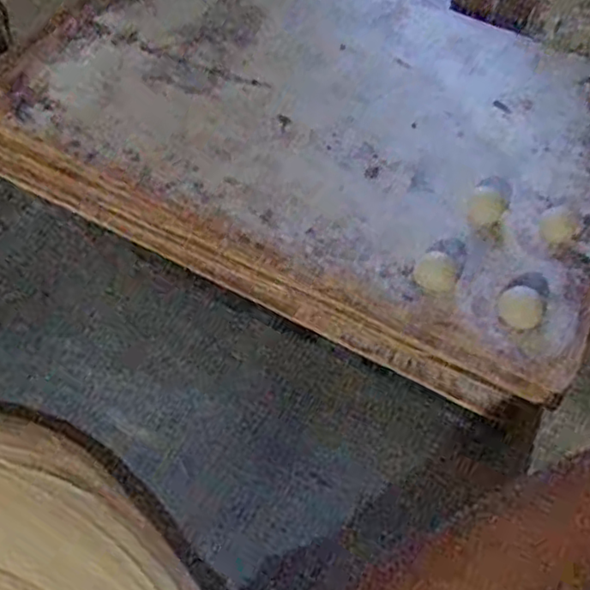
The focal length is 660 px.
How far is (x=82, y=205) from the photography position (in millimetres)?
636

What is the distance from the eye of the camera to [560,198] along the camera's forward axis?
614 millimetres

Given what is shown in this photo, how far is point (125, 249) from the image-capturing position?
63.6 cm

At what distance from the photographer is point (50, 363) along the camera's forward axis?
58.7 centimetres

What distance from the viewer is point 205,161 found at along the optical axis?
1.990 ft

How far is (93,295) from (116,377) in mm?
83

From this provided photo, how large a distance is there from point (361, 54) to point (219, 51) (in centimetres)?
15.8

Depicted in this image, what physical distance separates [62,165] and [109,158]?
0.156ft

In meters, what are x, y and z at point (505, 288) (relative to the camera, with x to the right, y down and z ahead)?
(0.173, -0.006, 0.548)

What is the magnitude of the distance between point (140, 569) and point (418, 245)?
0.324 metres

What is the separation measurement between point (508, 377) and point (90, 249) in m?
0.395

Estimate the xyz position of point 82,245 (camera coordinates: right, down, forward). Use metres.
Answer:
(-0.206, -0.049, 0.641)

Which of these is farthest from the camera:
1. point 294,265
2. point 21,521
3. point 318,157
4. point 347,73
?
point 347,73

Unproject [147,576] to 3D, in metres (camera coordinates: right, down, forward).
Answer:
(-0.100, 0.189, 0.475)

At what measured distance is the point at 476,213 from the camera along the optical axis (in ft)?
1.923

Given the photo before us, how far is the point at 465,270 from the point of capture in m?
0.555

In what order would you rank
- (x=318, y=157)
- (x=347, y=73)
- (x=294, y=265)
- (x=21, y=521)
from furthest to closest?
(x=347, y=73) > (x=318, y=157) > (x=294, y=265) > (x=21, y=521)

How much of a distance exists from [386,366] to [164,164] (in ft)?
0.891

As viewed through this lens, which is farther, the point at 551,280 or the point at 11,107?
the point at 11,107

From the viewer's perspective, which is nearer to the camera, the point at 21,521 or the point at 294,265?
the point at 21,521

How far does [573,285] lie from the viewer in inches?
22.14

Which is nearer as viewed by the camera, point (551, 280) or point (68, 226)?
point (551, 280)

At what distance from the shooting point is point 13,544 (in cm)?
47.6
